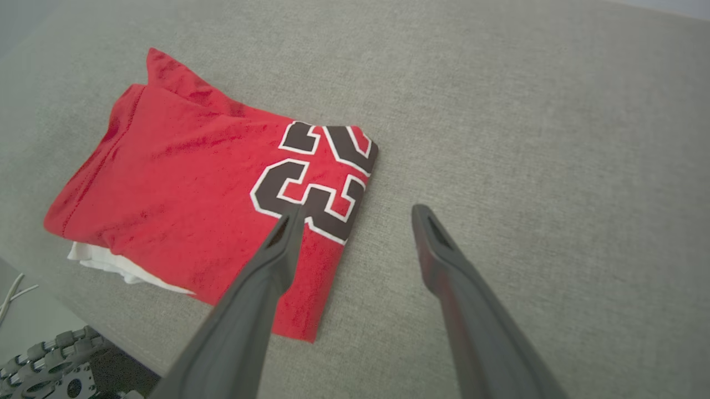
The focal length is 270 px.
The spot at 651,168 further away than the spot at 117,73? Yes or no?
No.

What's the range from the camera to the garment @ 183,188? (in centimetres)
18.3 centimetres.

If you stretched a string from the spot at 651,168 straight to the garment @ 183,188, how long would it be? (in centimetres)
33.5 centimetres.

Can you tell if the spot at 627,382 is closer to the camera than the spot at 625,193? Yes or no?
Yes.

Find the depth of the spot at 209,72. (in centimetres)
27.6 centimetres.

